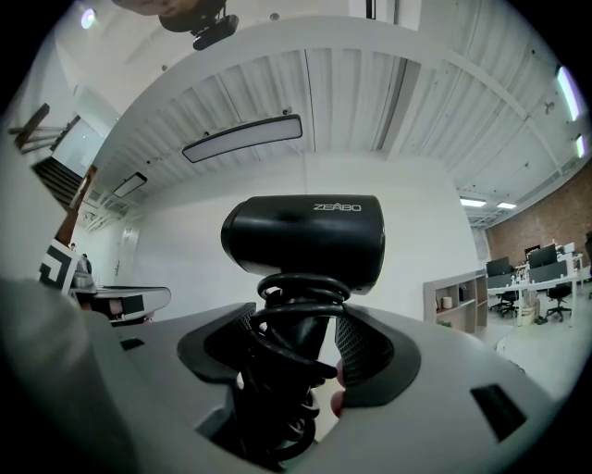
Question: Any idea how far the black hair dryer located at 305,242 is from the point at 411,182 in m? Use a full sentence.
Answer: In the real scene, the black hair dryer located at 305,242 and the point at 411,182 are separated by 1.735 m, point to point.

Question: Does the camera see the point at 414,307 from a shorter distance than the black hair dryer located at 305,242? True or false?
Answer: False

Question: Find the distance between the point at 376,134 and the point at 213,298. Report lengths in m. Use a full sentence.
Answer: A string stretched from the point at 376,134 to the point at 213,298 would measure 2.327 m.

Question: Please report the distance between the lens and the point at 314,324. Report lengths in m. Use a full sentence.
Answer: From where the picture was taken, the point at 314,324 is about 0.089 m away.

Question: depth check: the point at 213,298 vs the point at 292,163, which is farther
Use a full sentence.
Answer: As for the point at 213,298 and the point at 292,163, the farther away is the point at 292,163.

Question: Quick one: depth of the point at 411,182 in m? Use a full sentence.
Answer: The estimated depth of the point at 411,182 from the camera is 1.189 m.

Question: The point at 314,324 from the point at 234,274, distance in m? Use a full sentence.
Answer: The distance separating the point at 314,324 and the point at 234,274 is roughly 1.302 m.

